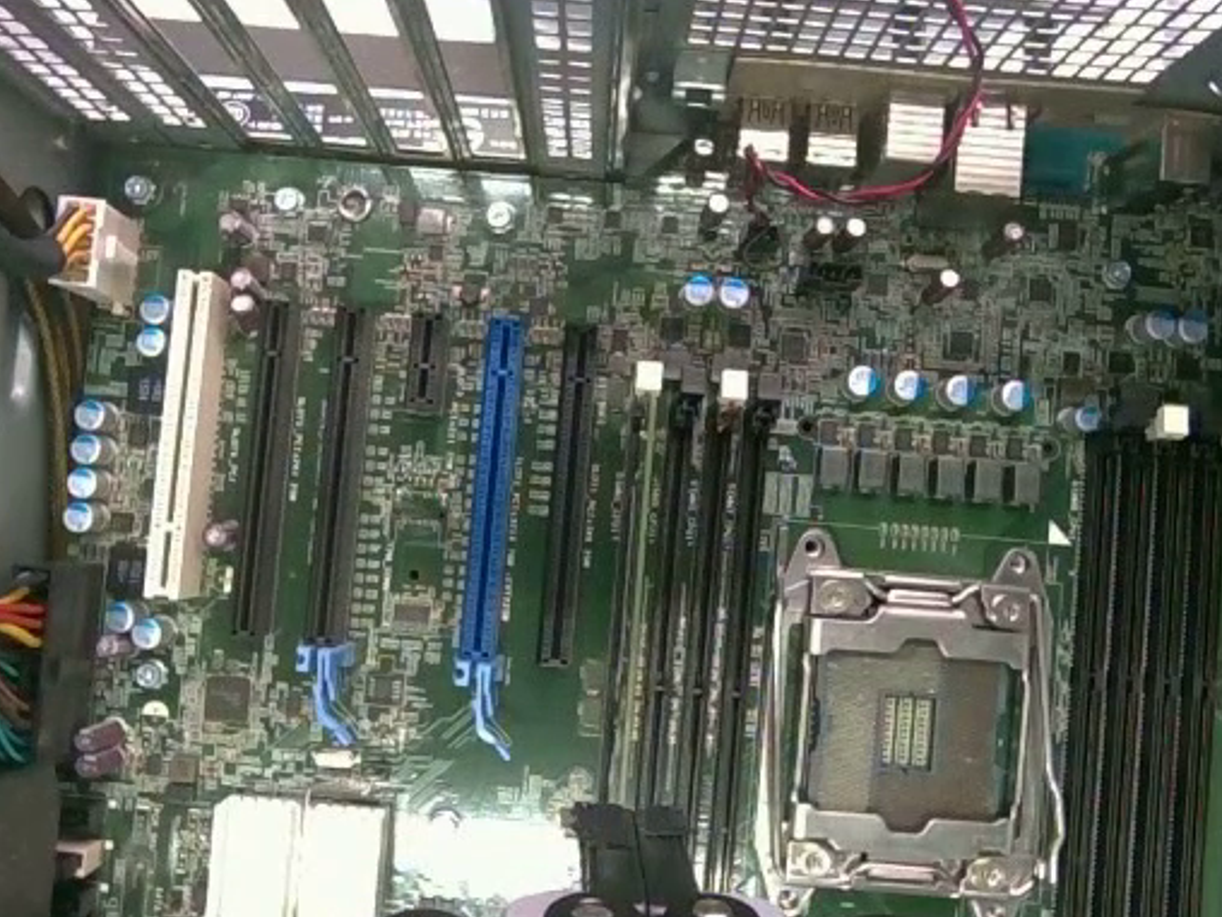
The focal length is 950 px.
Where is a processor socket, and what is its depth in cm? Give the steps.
Pixel: (905, 737)
Edges: (900, 892), (930, 576)
Size in pixels = √((930 - 900)² + (892 - 576)²) = 317 px
Physical size ≈ 8.4 cm
Distance = focal length × physical size / size in pixels = 950 × 8.4 / 317 = 25.2 cm
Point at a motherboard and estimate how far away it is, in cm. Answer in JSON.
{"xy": [508, 504], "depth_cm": 25.5}
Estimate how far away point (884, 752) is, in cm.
25.2
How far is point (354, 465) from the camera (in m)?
0.255
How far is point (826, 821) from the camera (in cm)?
25.0
